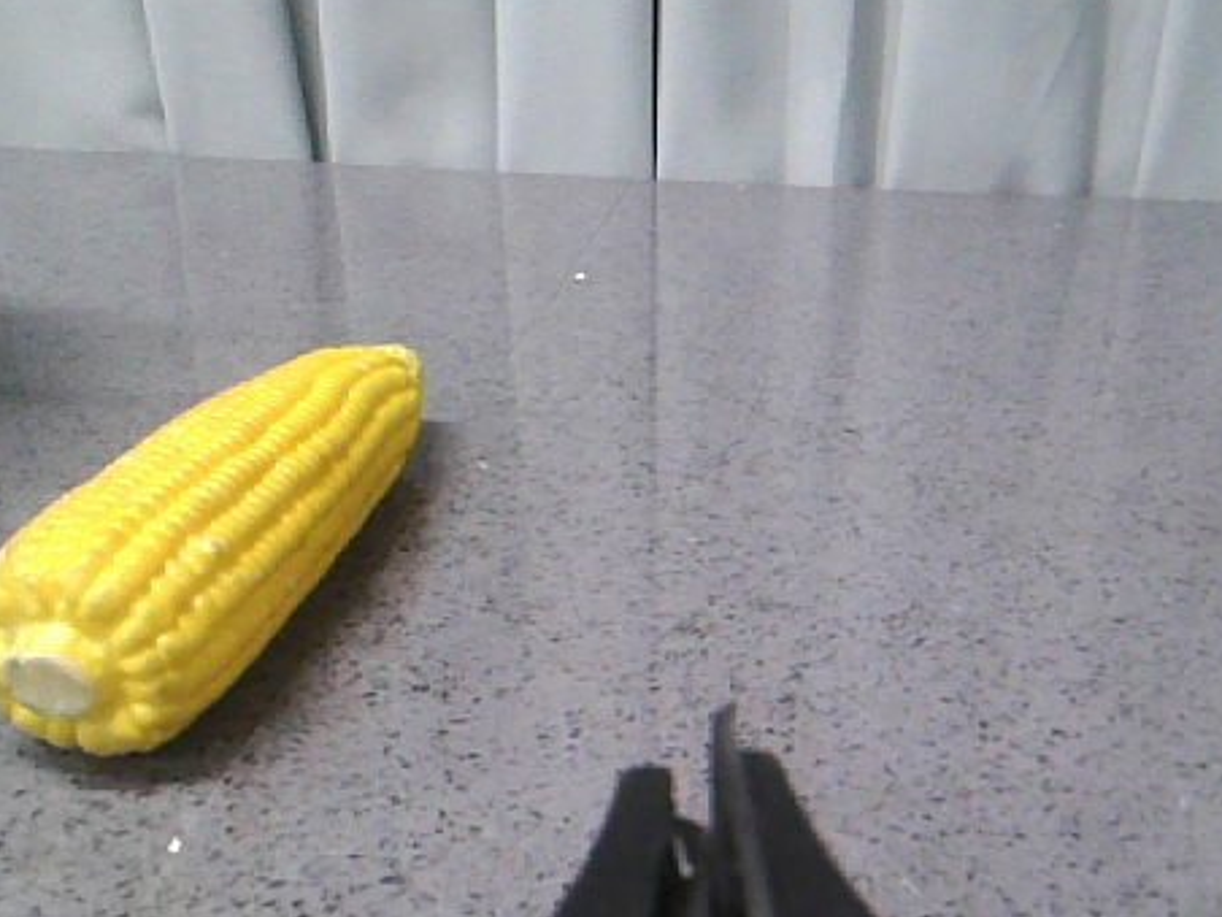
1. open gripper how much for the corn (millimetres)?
roughly 48 millimeters
